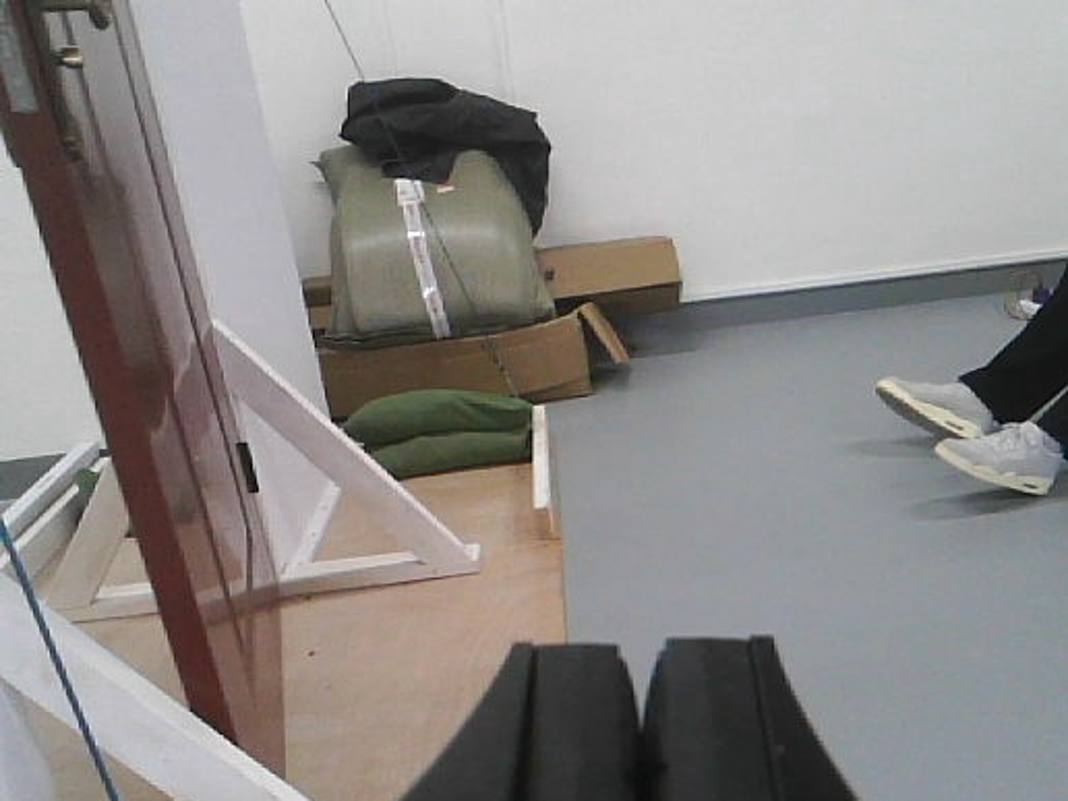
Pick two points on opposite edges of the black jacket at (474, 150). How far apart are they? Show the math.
Actual span: about 62.0 cm
Edge pixels: (348, 101), (547, 178)
Apparent span = sqrt((547 - 348)^2 + (178 - 101)^2) = 213 px
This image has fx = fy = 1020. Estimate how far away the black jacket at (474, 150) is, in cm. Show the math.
Distance from the camera = focal length * actual span / apparent span = 1020 * 62.0 / 213 = 296.9 cm
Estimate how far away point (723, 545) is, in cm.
211.9
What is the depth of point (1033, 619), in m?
1.772
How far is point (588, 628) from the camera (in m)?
1.870
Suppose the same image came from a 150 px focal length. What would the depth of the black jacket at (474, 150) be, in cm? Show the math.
Distance from the camera = focal length * actual span / apparent span = 150 * 62.0 / 213 = 43.7 cm
